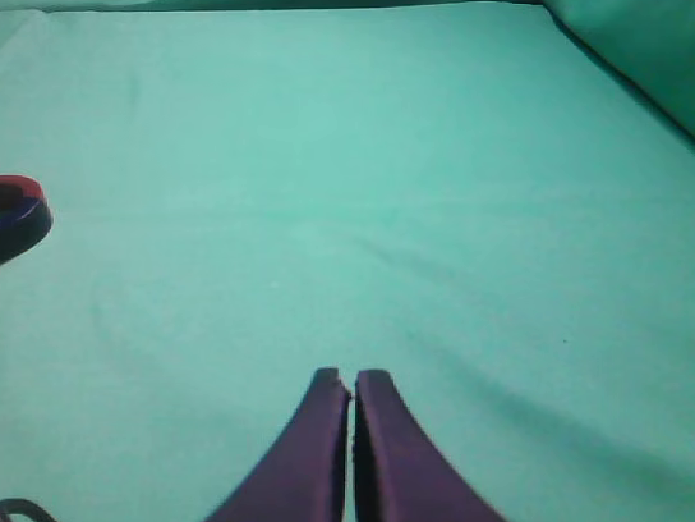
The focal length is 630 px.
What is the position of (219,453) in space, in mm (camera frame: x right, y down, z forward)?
(-52, 78, 262)

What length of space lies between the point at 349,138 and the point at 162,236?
15.4cm

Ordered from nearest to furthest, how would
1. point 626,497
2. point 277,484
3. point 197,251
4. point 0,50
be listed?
point 277,484 → point 626,497 → point 197,251 → point 0,50

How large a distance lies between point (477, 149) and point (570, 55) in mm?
187

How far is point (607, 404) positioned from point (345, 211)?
0.584 ft

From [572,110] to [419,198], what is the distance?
0.569ft

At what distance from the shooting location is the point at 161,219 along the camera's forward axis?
0.370 m

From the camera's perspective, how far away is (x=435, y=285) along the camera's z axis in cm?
33.4

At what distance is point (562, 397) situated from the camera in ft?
0.938

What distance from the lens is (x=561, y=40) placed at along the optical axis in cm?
57.1

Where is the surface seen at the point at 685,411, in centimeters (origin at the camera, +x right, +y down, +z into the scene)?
(14.9, 6.6, 28.2)

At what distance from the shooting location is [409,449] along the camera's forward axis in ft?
0.277

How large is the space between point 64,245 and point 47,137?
121mm

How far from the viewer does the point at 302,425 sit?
0.093m

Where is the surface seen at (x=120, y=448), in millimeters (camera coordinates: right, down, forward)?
(-93, 76, 264)

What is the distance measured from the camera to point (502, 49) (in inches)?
22.01

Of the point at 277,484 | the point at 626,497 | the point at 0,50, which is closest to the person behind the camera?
the point at 277,484

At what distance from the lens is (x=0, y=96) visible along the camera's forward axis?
0.471m

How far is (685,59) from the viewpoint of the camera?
46.2 cm

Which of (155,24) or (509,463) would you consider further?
(155,24)

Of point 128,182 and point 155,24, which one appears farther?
point 155,24

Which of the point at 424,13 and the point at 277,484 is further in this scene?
the point at 424,13

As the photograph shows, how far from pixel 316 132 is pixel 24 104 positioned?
0.219 m
